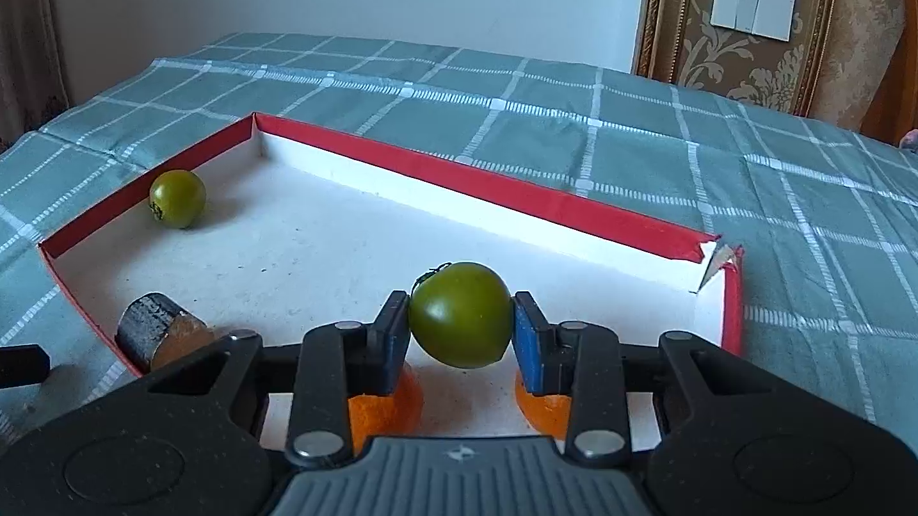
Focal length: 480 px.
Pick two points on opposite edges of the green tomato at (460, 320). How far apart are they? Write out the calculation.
Actual size ≈ 3.0 cm
Edges: (460, 262), (460, 367)
Size in pixels = 367 - 262 = 105 px
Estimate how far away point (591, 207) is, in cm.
24.5
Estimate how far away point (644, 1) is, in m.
0.678
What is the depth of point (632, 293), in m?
0.233
